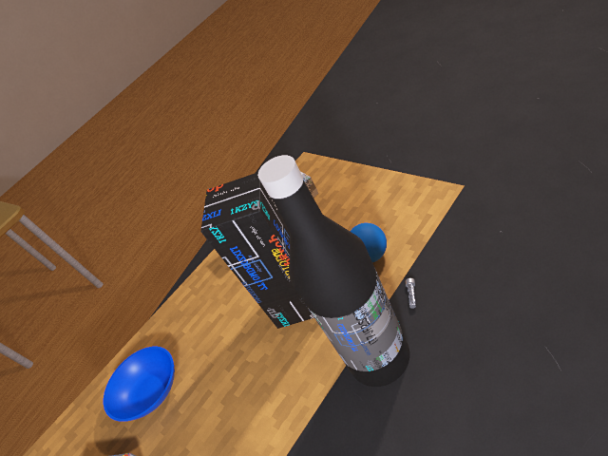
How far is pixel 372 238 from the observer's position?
24.11 inches

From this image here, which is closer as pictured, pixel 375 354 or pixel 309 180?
pixel 375 354

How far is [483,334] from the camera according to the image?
0.52 metres

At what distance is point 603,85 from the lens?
2.348 ft

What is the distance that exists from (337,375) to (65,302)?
183.1 centimetres

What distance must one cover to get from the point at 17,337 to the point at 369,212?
6.138ft

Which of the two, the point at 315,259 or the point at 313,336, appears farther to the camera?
the point at 313,336

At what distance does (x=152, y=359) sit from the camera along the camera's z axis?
662mm

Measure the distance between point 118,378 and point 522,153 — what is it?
665 millimetres

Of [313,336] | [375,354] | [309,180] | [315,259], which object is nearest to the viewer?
[315,259]

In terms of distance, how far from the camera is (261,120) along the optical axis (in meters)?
2.51

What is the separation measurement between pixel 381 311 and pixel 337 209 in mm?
324

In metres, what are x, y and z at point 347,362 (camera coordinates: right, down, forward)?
(0.047, 0.146, 0.502)

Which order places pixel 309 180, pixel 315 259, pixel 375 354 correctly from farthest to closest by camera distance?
pixel 309 180
pixel 375 354
pixel 315 259

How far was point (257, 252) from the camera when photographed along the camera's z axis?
0.53 metres

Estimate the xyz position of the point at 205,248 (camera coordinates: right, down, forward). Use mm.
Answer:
(-168, 35, 811)

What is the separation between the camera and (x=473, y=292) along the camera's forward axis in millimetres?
558

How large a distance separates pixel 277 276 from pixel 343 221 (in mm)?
204

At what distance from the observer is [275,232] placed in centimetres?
51.5

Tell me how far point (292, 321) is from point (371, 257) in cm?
13.7

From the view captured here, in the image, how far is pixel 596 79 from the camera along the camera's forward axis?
0.73 metres

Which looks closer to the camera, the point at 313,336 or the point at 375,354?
the point at 375,354

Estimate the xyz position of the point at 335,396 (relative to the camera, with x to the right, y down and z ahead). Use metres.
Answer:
(0.037, 0.196, 0.537)
